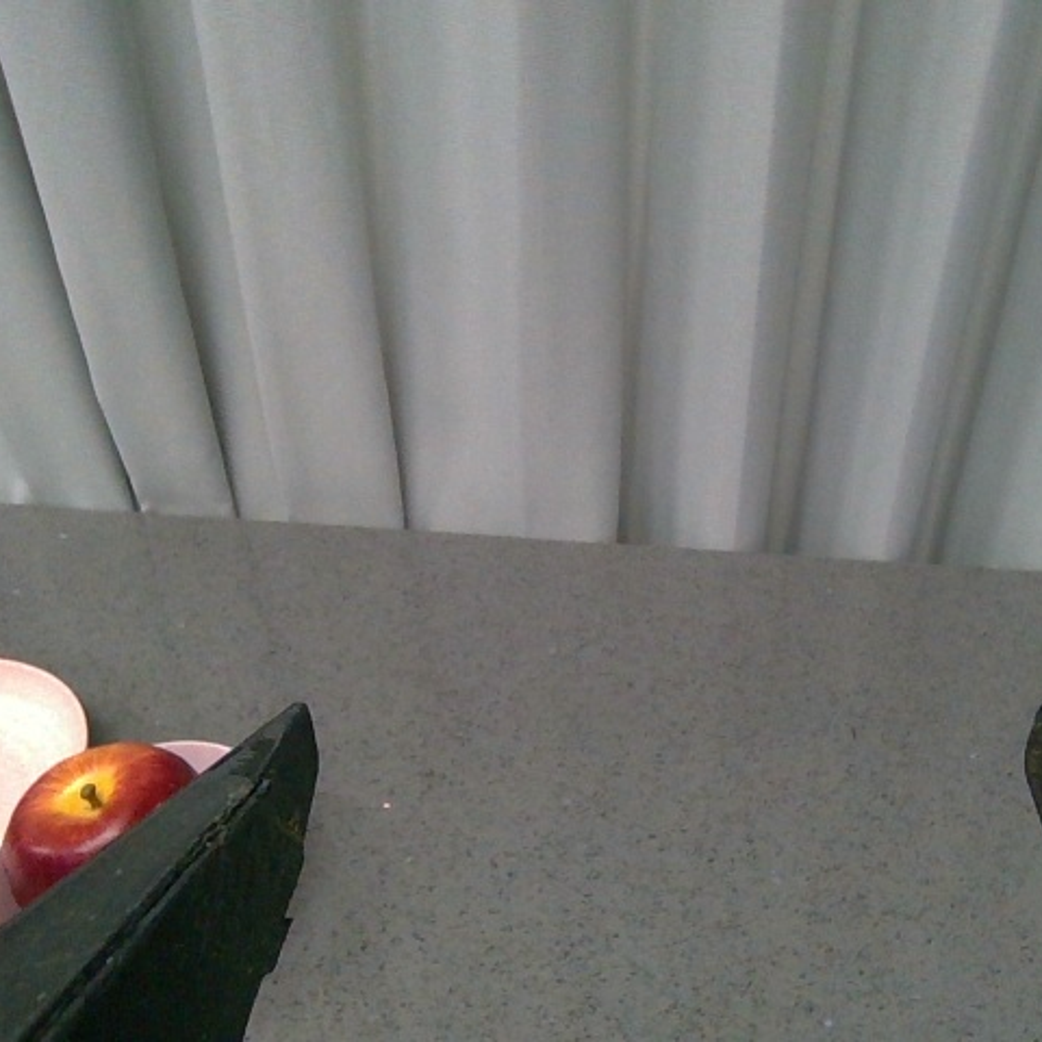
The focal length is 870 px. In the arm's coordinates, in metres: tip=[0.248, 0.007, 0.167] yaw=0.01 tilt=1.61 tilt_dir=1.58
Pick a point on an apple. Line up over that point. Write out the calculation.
Apple: pixel (94, 793)
Going straight down, the gripper lands: below the image
Offset right in the image: about -0.214 m
Offset up in the image: about 0.184 m
Image right, in the arm's axes = (cos(yaw), sin(yaw)) = (cos(0.01), sin(0.01)) = (1.000, 0.010)
Image up, in the arm's axes = (-sin(yaw), cos(yaw)) = (-0.010, 1.000)
Move = offset right * image right + offset up * image up = -0.214 * (1.000, 0.010) + 0.184 * (-0.010, 1.000) = (-0.216, 0.182) m
New position = tip + move = (0.248, 0.007) + (-0.216, 0.182) = (0.032, 0.189) m
Distance to move = sqrt((-0.216)^2 + 0.182^2) = 0.282 m
Already lined up (within 0.02 m)? 0.282 >= 0.02, so no
